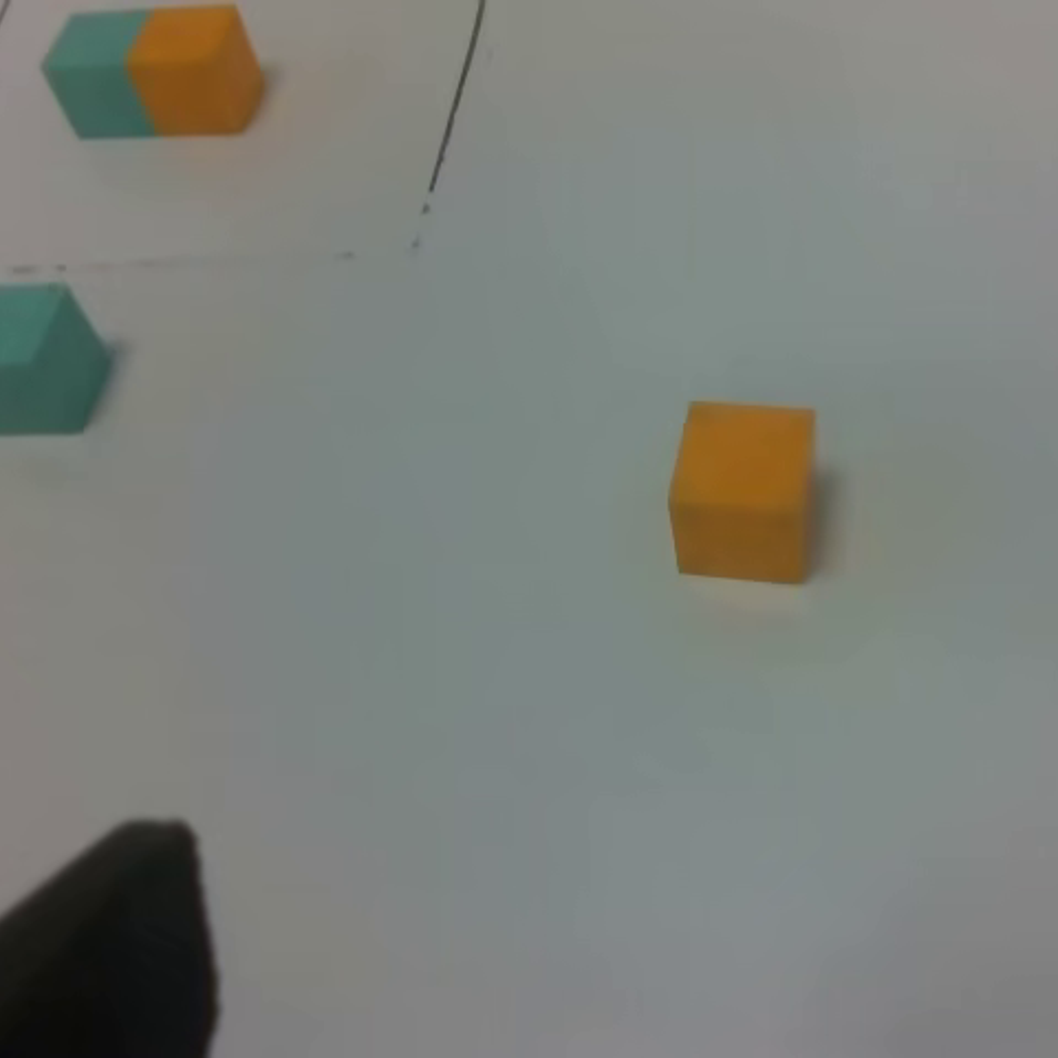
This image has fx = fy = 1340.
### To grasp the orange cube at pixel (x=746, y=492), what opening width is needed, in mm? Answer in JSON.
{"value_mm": 42}

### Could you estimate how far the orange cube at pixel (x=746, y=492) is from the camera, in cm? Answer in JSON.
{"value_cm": 39.4}

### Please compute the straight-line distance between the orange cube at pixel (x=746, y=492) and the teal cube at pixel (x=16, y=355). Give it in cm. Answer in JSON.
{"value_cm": 26.4}

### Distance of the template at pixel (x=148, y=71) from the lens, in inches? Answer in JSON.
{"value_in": 22.5}

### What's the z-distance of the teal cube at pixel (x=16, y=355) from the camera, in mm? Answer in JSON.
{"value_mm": 473}

